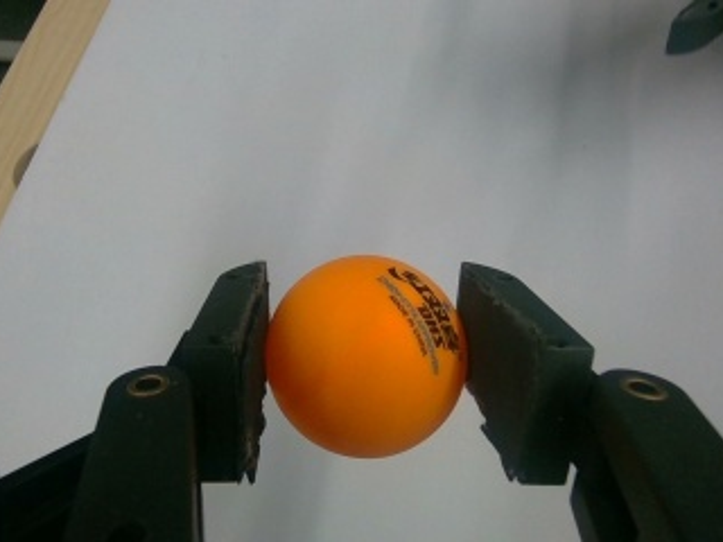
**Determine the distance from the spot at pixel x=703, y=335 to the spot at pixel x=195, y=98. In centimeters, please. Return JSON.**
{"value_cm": 35.4}

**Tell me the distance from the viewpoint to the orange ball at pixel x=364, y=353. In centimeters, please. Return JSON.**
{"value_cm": 7.4}

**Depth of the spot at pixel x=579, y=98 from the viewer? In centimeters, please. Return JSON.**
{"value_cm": 31.8}

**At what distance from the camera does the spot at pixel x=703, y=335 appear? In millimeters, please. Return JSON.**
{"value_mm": 260}

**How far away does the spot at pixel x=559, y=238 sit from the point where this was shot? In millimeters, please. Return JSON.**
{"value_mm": 287}

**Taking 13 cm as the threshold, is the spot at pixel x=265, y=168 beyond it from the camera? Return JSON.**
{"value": true}

